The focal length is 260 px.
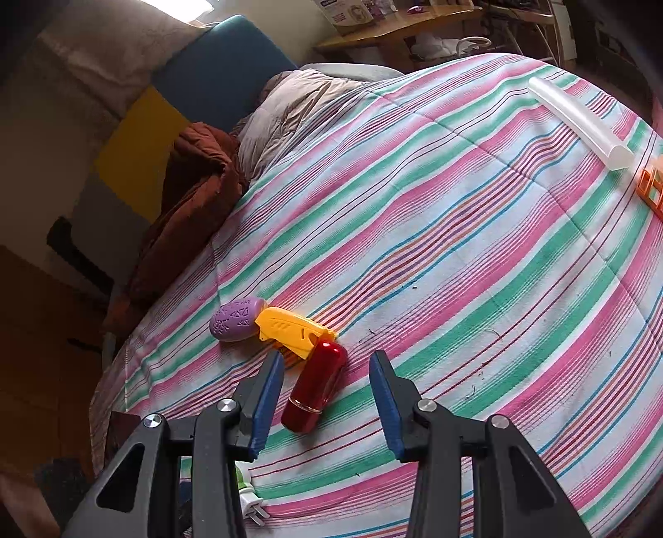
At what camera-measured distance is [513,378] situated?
0.380 ft

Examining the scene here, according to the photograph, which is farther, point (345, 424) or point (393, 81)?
point (393, 81)

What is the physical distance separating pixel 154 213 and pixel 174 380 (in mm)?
746

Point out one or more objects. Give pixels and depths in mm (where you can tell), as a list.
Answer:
- red capsule [317, 387]: 165 mm
- translucent tube [580, 124]

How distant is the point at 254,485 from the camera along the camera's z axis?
17.1 cm

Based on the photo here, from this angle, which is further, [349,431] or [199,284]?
[199,284]

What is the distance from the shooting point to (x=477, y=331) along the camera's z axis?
0.460 feet

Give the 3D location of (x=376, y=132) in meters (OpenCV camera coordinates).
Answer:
(0.062, -0.191, 0.264)

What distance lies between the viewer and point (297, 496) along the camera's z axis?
150mm

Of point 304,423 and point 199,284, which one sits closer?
point 304,423

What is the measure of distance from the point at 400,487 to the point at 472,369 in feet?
0.294

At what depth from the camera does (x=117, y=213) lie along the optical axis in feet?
2.258

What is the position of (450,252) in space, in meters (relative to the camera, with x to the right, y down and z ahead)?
(0.092, -0.027, 0.171)

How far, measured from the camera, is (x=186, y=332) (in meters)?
0.308

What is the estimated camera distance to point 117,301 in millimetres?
424

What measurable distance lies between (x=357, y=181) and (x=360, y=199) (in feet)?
0.092

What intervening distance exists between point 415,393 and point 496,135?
9.98 inches

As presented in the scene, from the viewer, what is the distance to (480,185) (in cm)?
17.3
